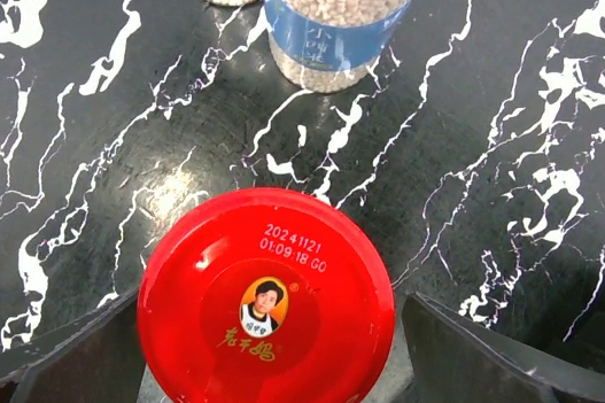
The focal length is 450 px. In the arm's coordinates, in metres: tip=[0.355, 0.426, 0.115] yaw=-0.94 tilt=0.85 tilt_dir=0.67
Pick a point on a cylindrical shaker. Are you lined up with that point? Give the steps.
Cylindrical shaker: at (334, 15)
Spot straight below the gripper: (273, 303)
Offset right in the picture ≈ 0.021 m
Offset up in the picture ≈ 0.093 m
Picture right, in the arm's axes = (cos(yaw), sin(yaw)) = (cos(-0.94), sin(-0.94)) = (0.590, -0.808)
Picture up, in the arm's axes = (-sin(yaw), cos(yaw)) = (0.808, 0.590)
Move = offset right × picture right + offset up × picture up = 0.021 × (0.590, -0.808) + 0.093 × (0.808, 0.590) = (0.088, 0.038) m
Target = tip + move = (0.355, 0.426) + (0.088, 0.038) = (0.443, 0.464) m
Distance to move = √(0.088² + 0.038²) = 0.096 m
Lined up (within 0.02 m)? 0.096 ≥ 0.02, so no
